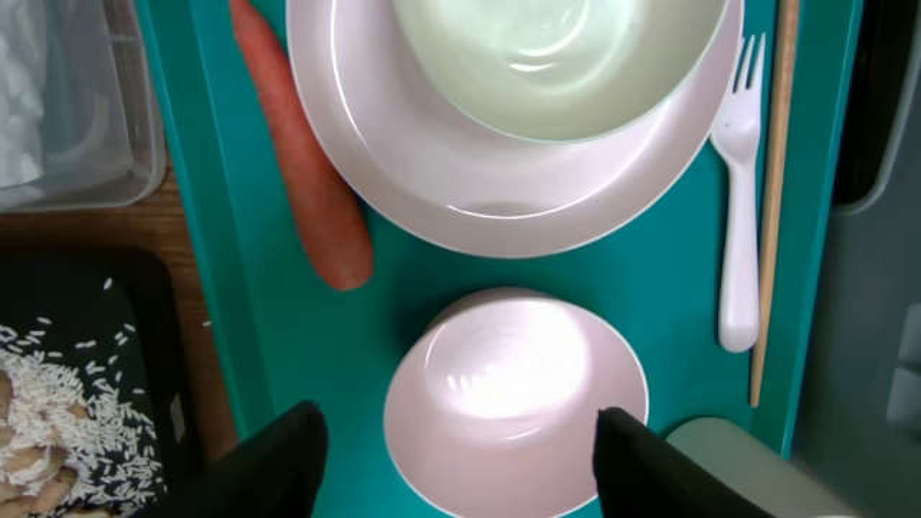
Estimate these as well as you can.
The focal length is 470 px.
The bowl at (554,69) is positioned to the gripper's right.
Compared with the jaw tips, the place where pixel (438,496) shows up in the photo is lower.
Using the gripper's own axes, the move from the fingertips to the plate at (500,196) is 1.9cm to the right, 0.2cm up and 14.2cm forward.
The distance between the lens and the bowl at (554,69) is 20.7cm.
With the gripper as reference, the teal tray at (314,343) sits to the left.
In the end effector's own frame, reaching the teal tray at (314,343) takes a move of 7.6cm to the left, 7.4cm down and 13.0cm forward.
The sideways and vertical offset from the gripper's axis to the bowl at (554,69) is 4.2cm to the right and 5.7cm up.
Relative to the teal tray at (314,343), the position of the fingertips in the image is lower.
